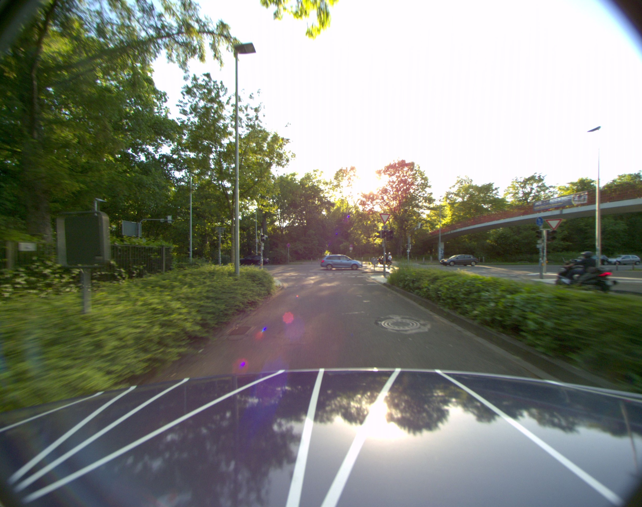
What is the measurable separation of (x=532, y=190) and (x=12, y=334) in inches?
3316

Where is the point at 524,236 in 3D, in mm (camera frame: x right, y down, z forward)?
(32346, -3171, 36045)

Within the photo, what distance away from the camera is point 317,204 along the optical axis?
180 ft

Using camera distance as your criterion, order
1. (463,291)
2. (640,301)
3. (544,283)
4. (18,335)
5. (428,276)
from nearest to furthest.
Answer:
(18,335) → (463,291) → (428,276) → (640,301) → (544,283)

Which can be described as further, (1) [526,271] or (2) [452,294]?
(1) [526,271]

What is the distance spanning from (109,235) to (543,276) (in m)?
55.7

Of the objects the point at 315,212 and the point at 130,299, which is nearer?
the point at 130,299

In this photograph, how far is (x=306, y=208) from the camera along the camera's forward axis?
1954 inches

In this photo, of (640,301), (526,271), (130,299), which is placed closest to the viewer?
(130,299)

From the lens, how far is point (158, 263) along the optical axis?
33.4 ft

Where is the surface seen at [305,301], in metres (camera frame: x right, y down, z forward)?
(-0.64, 1.68, 8.42)

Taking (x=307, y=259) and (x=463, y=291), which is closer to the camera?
(x=463, y=291)

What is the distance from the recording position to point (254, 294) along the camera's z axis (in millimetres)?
6790

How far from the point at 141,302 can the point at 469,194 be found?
5553 cm

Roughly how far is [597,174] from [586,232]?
38.4m

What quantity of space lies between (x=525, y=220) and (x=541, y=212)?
1.88 metres

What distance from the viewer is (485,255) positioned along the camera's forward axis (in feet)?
125

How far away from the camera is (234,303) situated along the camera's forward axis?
5.40 m

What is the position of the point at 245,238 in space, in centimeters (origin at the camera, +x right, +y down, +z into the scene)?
(-1448, -337, 4267)

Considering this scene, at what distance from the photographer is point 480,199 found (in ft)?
149

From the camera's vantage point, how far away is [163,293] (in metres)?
5.07

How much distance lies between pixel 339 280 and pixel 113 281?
1122 cm

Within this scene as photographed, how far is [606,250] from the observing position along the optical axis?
1495 inches
